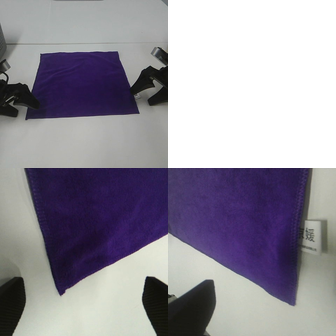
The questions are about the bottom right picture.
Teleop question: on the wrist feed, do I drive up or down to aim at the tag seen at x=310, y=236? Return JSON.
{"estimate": "up"}
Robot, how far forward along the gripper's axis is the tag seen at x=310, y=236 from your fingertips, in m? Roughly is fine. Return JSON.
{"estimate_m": 0.02}
